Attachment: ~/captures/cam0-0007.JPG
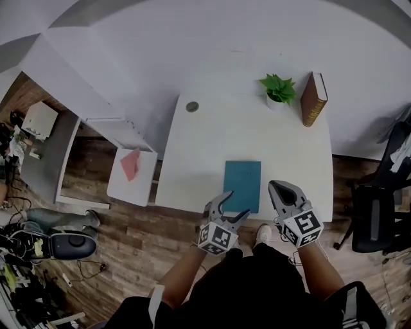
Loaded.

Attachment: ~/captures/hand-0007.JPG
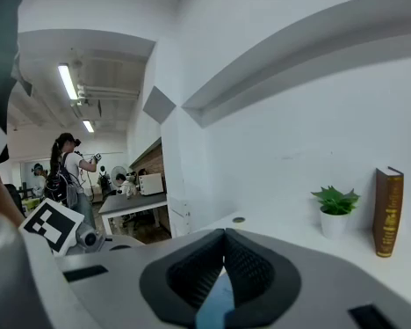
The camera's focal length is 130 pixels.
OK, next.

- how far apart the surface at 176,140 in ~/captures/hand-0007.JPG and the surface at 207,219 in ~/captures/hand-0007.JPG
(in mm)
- 597 millimetres
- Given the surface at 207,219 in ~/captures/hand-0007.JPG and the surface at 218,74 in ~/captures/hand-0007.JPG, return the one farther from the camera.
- the surface at 207,219 in ~/captures/hand-0007.JPG
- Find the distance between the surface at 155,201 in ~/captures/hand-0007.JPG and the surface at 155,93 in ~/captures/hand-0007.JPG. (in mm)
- 1066 millimetres
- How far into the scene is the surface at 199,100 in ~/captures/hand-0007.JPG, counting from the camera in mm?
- 824 millimetres
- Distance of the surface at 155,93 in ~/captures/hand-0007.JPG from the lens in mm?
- 857 millimetres
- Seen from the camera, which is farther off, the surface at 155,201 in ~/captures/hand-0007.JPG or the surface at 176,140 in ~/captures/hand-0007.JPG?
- the surface at 155,201 in ~/captures/hand-0007.JPG
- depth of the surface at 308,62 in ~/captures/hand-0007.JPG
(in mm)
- 343 millimetres
